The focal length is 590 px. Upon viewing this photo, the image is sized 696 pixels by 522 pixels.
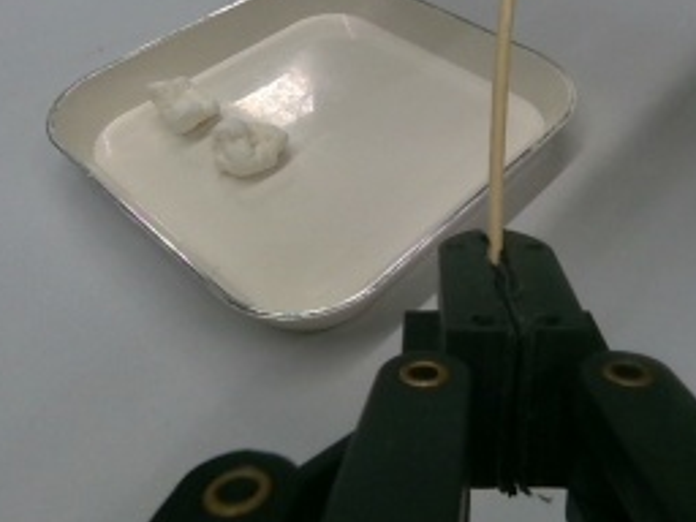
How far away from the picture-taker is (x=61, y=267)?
7.87 inches

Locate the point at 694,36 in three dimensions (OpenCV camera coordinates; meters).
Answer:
(0.160, -0.104, 0.250)

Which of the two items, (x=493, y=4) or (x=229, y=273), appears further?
(x=493, y=4)

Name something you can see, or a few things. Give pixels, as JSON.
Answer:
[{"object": "tray", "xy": [504, 150]}, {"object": "wooden skewer", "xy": [504, 82]}]

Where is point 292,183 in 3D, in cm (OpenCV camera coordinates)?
(-1.9, -2.7, 21.0)

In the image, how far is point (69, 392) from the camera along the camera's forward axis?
0.563 feet

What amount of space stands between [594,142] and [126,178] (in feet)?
0.565

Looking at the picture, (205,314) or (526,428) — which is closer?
(526,428)

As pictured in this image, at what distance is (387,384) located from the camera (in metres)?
0.071

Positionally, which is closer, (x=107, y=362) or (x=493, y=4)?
(x=107, y=362)

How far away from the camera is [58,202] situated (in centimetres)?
21.8

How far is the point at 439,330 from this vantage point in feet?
0.277

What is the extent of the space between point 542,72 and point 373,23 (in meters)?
0.088

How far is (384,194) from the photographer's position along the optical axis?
203 mm

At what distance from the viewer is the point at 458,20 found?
236 millimetres

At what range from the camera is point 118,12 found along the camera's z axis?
0.980 feet

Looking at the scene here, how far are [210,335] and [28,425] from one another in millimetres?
50

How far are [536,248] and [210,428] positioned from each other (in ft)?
0.332
